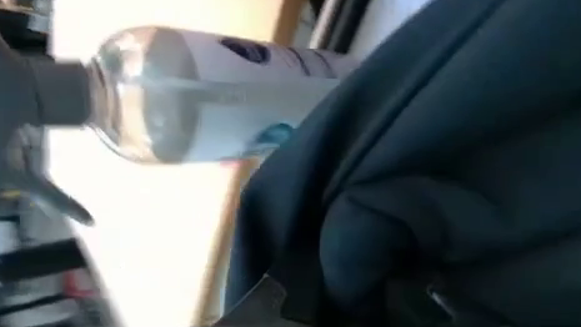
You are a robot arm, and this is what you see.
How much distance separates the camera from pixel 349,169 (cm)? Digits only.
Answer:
10.6
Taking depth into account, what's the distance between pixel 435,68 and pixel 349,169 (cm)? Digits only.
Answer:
3.6
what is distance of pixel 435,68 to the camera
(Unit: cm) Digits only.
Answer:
10.7
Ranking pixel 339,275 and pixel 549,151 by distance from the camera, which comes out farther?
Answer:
pixel 549,151
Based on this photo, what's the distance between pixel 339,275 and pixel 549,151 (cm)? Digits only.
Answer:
7.8
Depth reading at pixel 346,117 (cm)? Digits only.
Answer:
10.8
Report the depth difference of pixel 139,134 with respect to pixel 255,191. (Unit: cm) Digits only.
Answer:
7.4
